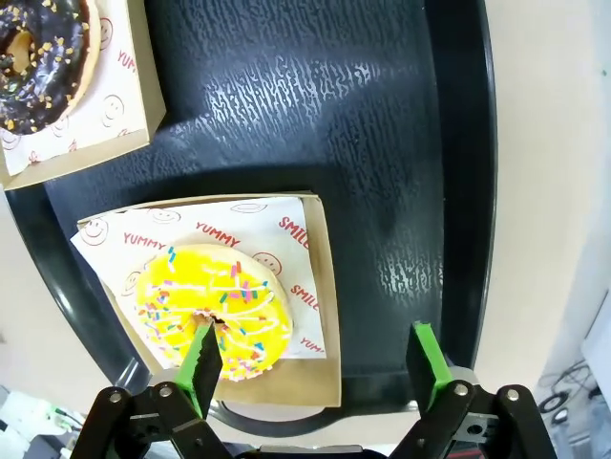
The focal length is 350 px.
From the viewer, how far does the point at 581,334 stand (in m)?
1.266

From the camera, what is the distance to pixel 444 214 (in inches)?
6.83

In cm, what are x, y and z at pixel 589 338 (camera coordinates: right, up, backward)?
(139.7, -50.1, -124.3)

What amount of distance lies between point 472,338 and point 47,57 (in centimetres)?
27.5

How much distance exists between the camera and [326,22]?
5.27 inches

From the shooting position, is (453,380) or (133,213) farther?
(133,213)

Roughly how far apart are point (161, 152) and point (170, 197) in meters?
0.027

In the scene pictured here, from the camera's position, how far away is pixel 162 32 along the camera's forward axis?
139mm

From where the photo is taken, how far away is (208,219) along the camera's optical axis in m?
0.156

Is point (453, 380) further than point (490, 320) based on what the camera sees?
No

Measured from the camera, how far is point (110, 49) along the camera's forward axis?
0.444ft

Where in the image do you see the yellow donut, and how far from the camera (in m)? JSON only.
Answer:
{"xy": [210, 311], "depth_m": 0.174}

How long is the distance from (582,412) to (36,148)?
2.884m

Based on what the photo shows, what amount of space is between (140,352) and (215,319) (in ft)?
0.247

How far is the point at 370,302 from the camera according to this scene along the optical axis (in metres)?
0.208

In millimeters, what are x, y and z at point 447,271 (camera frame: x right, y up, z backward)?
(82, -20, -190)

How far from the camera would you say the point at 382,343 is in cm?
22.4

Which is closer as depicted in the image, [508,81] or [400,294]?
[508,81]
